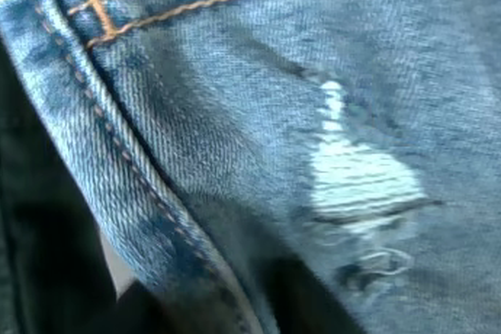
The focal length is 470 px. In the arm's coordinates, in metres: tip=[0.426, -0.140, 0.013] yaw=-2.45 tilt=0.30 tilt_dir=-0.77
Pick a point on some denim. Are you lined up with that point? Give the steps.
Denim: pixel (359, 82)
Where the gripper would land: (227, 283)
Offset right in the image ≈ 0.022 m
Offset up in the image ≈ 0.041 m
Image right, in the arm's axes = (cos(yaw), sin(yaw)) = (cos(-2.45), sin(-2.45)) = (-0.770, -0.638)
Image up, in the arm's axes = (-sin(yaw), cos(yaw)) = (0.638, -0.770)
Move = offset right × image right + offset up × image up = 0.022 × (-0.770, -0.638) + 0.041 × (0.638, -0.770) = (0.009, -0.046) m
Target = tip + move = (0.426, -0.140) + (0.009, -0.046) = (0.435, -0.186) m
Length of the move = √(0.009² + (-0.046)²) = 0.047 m
Lined up (within 0.02 m)? 0.047 ≥ 0.02, so no
